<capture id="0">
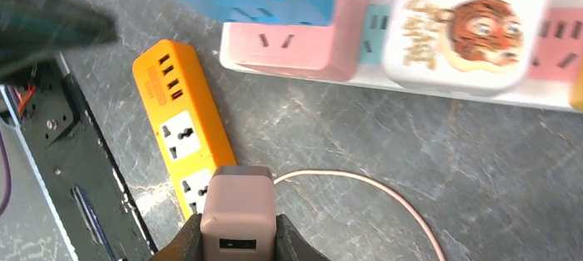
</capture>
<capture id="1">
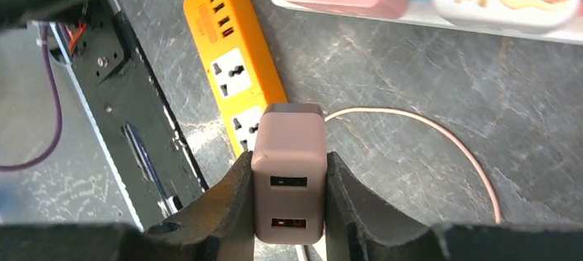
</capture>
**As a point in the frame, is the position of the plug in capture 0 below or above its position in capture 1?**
below

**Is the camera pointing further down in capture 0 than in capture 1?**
no

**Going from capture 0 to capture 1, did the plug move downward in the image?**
no

